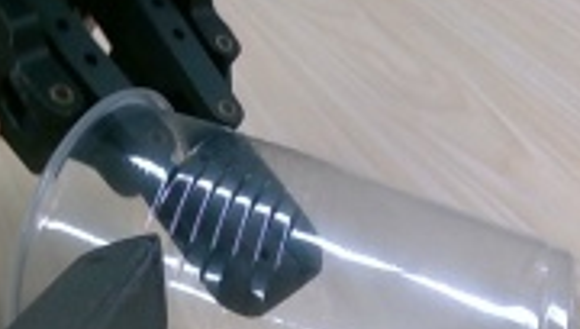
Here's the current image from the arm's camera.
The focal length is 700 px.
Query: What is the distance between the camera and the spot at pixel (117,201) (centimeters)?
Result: 14.4 cm
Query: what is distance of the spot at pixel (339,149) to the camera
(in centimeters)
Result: 35.3 cm
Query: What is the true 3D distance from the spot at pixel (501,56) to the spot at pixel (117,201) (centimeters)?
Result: 31.1 cm
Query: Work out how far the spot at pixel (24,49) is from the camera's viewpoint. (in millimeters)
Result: 159 mm
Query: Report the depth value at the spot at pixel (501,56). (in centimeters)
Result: 40.3 cm
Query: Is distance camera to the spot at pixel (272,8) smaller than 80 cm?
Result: yes
